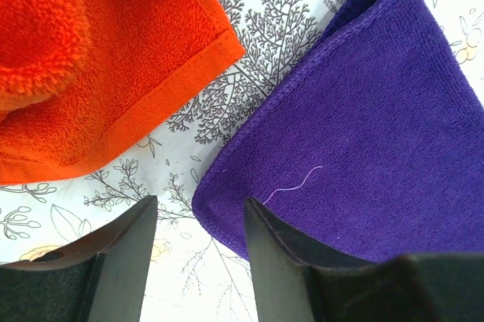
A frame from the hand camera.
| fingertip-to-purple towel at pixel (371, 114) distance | 10.2 centimeters. |
